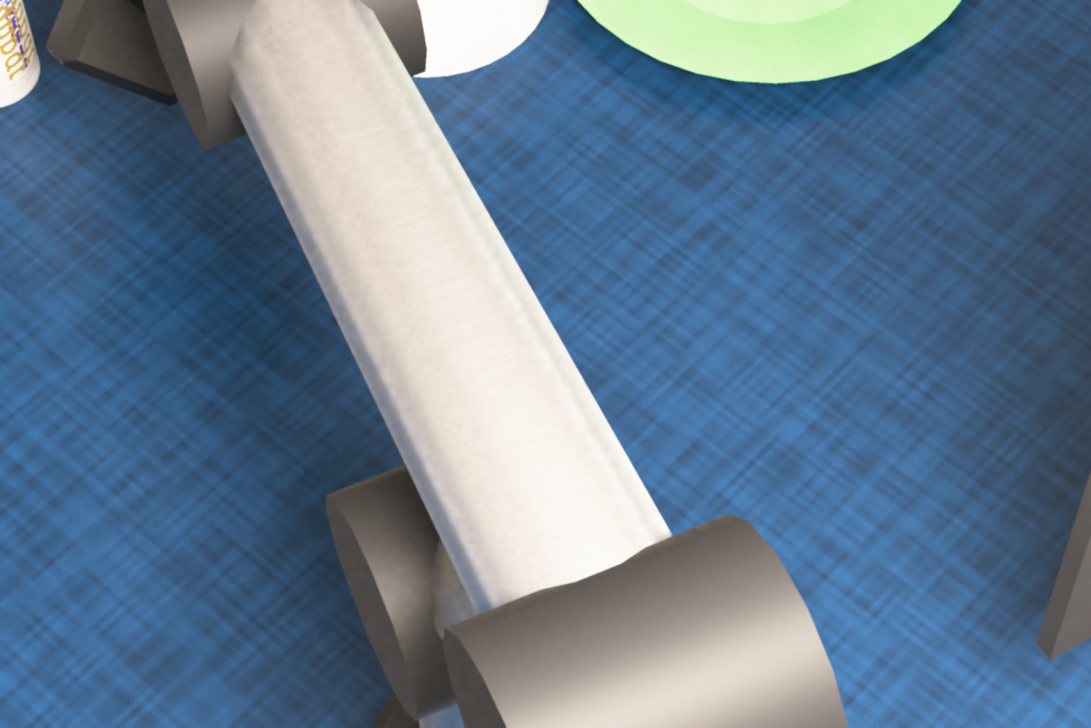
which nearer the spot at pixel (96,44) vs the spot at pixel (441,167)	spot at pixel (441,167)
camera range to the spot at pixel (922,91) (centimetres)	116.9
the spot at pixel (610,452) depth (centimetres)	72.4
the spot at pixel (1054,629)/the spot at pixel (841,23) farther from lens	spot at pixel (841,23)
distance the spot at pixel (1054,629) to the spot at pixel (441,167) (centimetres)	26.9
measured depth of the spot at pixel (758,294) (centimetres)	110.8
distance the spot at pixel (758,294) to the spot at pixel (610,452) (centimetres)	39.5
